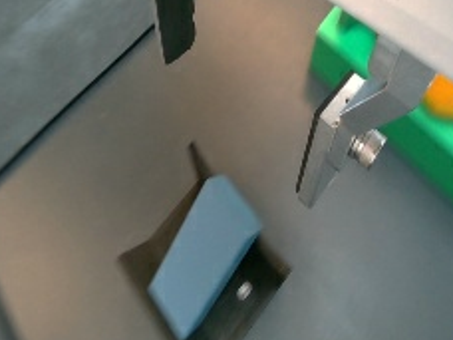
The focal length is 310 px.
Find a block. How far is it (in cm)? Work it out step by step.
Location: (221, 225)
Opposite edges: (174, 240), (229, 276)
Apparent size = √((229 − 174)² + (276 − 240)²) = 66 px
Physical size ≈ 5.4 cm
Distance = focal length × physical size ÷ apparent size = 310 × 5.4 ÷ 66 = 25.4 cm
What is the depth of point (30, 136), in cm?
36.7
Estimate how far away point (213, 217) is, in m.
0.25
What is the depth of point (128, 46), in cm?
39.8
